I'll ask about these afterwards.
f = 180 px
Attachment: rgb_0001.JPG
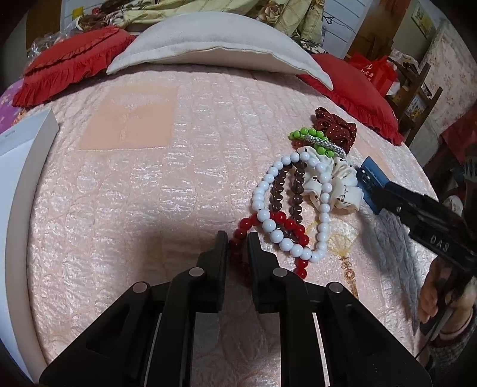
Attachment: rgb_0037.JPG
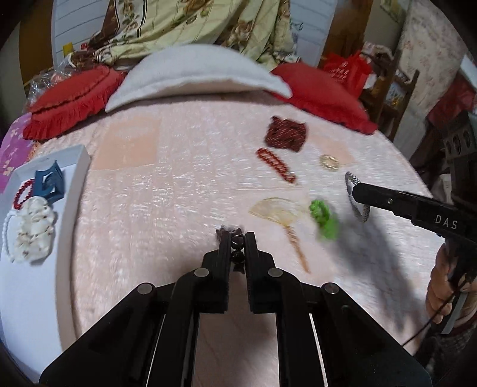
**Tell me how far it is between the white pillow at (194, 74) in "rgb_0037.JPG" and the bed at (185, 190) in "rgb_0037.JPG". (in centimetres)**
Approx. 26.7 cm.

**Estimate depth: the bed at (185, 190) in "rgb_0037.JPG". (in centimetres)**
Approx. 21.9 cm.

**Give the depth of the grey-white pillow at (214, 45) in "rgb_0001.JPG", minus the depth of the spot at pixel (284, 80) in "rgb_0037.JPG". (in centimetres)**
-24.3 cm.

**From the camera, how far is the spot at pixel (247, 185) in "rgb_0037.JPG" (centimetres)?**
Approx. 23.9 cm.

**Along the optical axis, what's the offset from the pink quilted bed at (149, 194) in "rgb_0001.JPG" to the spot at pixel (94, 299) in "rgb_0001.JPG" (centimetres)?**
Approx. -5.2 cm.

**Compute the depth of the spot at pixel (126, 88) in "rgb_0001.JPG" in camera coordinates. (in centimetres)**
Approx. 20.1 cm.

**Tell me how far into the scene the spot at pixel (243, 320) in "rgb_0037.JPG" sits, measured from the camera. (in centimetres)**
Approx. 13.9 cm.

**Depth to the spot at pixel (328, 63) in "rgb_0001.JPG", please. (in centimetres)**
Approx. 37.2 cm.

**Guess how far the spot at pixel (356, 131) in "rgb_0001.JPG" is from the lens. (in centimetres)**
Approx. 22.5 cm.

